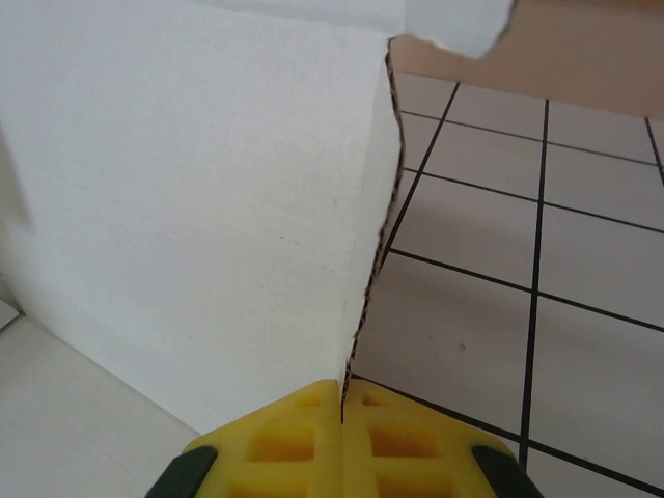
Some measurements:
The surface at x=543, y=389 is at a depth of 217 mm.
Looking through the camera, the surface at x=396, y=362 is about 226 mm away.
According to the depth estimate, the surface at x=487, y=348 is 234 mm from the camera.
